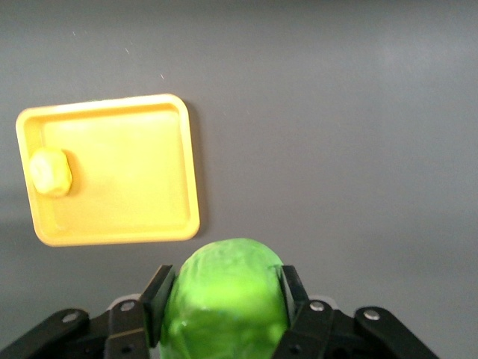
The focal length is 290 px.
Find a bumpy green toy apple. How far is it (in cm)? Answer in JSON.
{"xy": [226, 313], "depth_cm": 12.2}
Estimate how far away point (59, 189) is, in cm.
54.4
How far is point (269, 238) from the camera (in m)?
0.558
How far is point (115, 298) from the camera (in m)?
0.601
